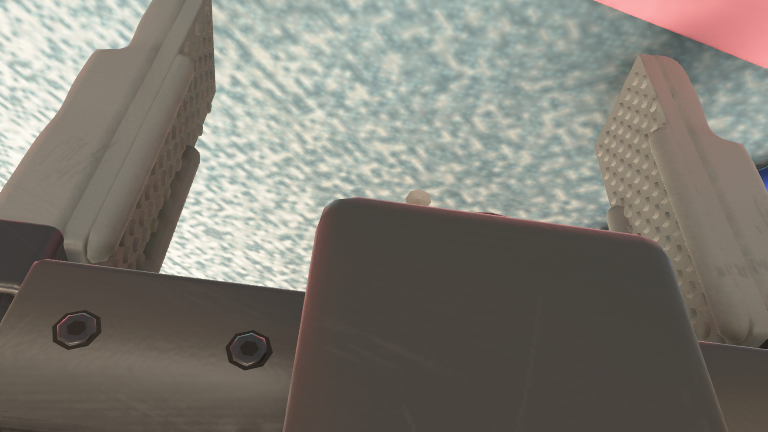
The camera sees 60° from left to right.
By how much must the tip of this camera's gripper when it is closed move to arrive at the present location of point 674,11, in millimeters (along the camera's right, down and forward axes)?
(55, -11, -11)

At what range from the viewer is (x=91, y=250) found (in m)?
0.090

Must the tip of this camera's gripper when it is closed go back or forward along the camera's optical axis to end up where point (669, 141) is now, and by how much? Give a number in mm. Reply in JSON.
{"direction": "back", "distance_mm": 29}

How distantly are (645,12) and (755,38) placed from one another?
0.025 metres

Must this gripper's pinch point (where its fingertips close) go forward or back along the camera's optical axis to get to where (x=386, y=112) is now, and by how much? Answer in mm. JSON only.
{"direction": "forward", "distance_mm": 38}

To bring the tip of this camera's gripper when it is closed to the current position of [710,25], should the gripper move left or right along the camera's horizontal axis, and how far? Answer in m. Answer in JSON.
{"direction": "right", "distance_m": 0.063}

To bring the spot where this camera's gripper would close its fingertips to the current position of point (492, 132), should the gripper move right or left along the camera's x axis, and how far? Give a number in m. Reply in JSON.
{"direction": "right", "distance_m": 0.023}

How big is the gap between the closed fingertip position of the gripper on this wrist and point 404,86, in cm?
2.8

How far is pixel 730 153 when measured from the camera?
0.124 meters

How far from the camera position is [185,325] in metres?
0.071

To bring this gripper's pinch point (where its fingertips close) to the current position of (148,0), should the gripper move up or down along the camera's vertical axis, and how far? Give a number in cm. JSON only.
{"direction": "up", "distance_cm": 2.4}

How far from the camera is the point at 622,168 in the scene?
5.82 inches

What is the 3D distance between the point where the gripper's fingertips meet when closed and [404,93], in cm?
3.0

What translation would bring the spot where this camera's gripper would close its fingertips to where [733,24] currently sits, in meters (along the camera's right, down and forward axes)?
(0.068, -0.008, -0.012)

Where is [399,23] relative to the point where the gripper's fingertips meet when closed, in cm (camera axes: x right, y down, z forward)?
(-0.4, -1.5, 1.0)

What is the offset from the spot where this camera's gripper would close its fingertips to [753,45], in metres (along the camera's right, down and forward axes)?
(0.074, -0.004, -0.008)

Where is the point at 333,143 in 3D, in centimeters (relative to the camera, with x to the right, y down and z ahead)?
(-1.6, -2.3, 20.9)

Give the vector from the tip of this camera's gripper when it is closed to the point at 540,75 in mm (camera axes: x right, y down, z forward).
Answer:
(32, -2, 15)
